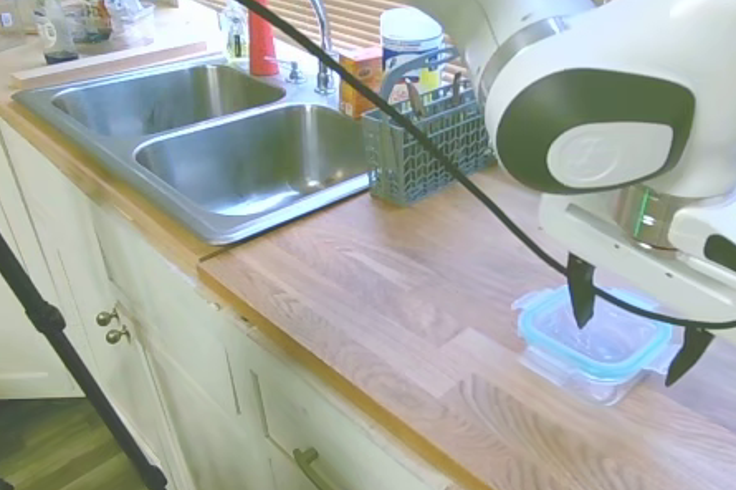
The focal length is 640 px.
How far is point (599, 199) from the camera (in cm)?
47.9
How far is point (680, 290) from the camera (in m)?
0.470
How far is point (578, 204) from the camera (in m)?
0.501
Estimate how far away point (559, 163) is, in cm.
34.9
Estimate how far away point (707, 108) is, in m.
0.355
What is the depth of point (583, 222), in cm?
50.4
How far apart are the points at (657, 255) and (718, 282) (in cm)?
4.6
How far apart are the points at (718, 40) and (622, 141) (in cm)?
6.9
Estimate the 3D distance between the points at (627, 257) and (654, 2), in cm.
21.3
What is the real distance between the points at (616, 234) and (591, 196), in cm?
3.6
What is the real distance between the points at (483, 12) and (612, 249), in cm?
20.6
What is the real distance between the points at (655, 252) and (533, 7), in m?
0.203
